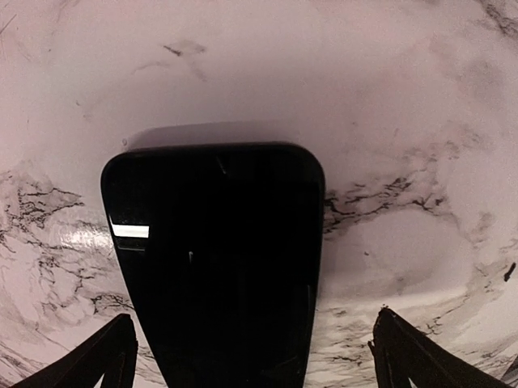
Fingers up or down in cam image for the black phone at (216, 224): Up.
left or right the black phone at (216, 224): Left.
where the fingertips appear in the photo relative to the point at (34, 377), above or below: Above.
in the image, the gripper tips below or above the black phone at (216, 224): Below.
